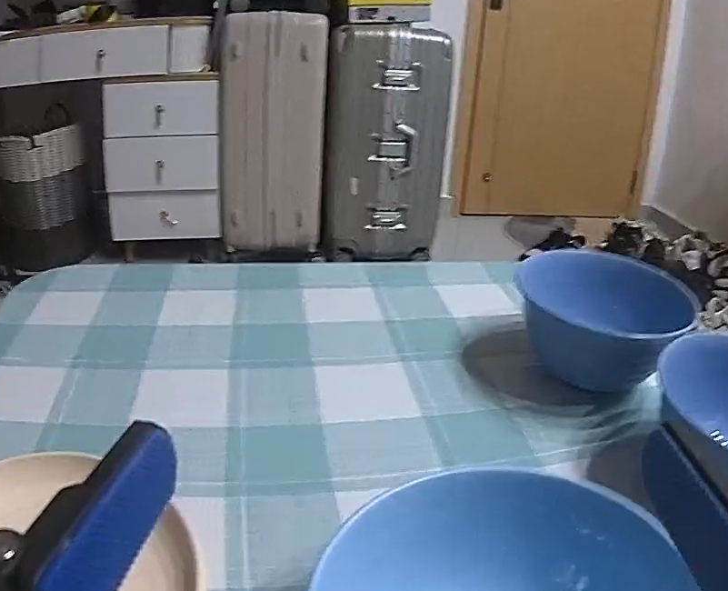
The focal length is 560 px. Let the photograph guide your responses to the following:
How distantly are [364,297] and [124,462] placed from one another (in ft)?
1.725

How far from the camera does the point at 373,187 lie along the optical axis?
163.8 centimetres

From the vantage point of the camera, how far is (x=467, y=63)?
78.77 inches

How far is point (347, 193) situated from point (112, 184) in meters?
0.720

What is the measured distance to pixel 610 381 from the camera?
1.421 ft

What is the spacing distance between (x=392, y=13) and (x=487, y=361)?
4.508 ft

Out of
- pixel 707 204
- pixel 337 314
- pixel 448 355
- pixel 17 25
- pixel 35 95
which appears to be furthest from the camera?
pixel 707 204

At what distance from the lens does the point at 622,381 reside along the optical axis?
43.4 centimetres

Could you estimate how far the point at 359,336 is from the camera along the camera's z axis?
54.2 centimetres

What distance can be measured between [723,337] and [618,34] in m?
2.130

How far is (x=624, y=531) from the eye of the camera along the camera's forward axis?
235 millimetres

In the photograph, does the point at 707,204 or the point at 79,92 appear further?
the point at 707,204

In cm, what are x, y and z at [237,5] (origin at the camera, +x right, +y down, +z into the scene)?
(-37.3, -81.3, 140.2)

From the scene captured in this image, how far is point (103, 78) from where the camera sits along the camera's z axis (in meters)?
1.391

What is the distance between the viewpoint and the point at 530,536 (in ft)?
0.862

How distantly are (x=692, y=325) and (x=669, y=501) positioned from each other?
377mm

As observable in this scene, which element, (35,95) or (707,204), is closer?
(35,95)

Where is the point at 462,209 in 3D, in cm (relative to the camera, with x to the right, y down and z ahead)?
(40.9, -35.8, 228.8)

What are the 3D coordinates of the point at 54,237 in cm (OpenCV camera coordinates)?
(-98.9, -16.8, 157.8)

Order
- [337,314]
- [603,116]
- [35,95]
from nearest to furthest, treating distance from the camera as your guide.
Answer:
[337,314]
[35,95]
[603,116]

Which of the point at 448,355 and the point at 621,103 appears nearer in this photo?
the point at 448,355

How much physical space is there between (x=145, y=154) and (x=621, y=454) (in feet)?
4.916

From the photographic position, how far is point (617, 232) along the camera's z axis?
191.6cm
